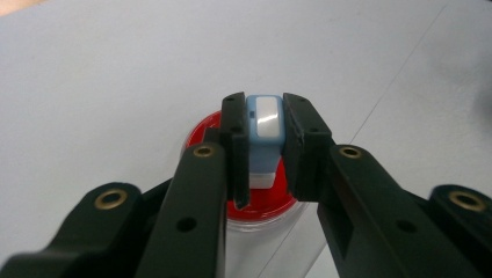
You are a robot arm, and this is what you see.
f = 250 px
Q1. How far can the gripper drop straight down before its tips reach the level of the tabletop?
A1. 56 mm

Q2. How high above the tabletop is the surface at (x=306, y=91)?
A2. 0 mm

